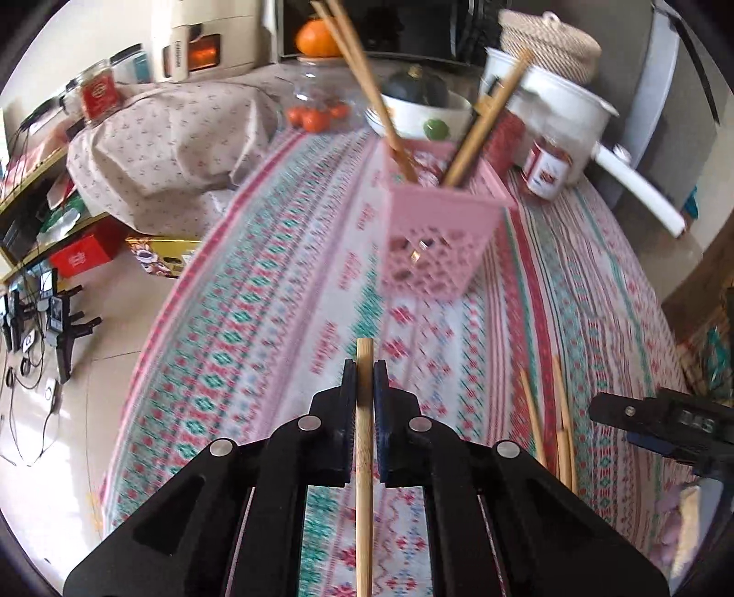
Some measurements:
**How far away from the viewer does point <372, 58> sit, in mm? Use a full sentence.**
Point <372, 58> has a depth from the camera of 387 mm.

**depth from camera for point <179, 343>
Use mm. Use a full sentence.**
The distance between the lens and point <179, 343> is 179 mm.

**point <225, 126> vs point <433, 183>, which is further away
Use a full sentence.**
Of point <225, 126> and point <433, 183>, the one with the larger depth is point <225, 126>.

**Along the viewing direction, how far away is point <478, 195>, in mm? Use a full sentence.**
The range from the camera to point <478, 195> is 141 mm.

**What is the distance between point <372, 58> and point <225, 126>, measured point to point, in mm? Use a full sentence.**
The vector from point <372, 58> to point <225, 126> has a length of 305 mm.

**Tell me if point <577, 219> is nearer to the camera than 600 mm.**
Yes

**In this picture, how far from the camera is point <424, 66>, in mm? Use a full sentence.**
Measured from the camera, point <424, 66> is 425 mm away.

